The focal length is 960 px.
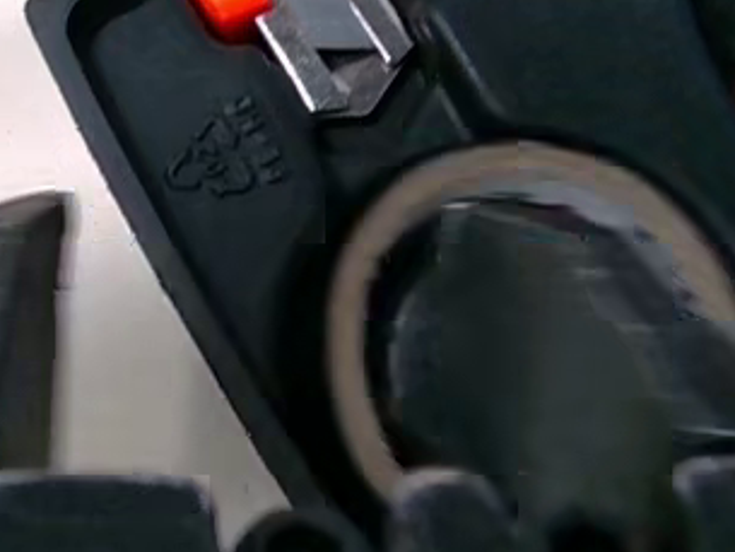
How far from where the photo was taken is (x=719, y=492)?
0.068 meters

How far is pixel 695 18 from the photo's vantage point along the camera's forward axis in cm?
13.4

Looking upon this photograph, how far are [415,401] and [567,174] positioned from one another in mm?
33

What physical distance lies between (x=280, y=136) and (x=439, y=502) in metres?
0.072

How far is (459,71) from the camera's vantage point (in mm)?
129

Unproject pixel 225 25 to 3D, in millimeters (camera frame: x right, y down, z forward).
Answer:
(-19, -35, 130)

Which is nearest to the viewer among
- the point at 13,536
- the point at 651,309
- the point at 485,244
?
the point at 13,536

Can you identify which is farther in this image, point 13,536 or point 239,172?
point 239,172

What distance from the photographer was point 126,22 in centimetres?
12.8

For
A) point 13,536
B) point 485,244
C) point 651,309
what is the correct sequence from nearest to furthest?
point 13,536
point 651,309
point 485,244

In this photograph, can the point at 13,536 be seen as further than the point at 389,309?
No

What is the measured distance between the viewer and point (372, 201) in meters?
0.120

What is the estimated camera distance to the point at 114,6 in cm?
12.7

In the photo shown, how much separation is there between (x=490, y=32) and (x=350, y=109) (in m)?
0.021

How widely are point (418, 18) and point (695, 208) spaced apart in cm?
4.3

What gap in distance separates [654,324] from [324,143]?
0.182 ft

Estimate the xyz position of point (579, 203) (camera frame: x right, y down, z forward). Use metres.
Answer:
(0.025, -0.009, 0.120)

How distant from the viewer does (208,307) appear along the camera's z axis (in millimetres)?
115

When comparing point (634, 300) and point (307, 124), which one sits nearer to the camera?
point (634, 300)

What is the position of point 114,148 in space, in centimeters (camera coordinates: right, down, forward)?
(-3.2, -1.6, 12.0)

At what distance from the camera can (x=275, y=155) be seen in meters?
0.125

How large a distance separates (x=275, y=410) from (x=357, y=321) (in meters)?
0.014

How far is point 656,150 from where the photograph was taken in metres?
0.127
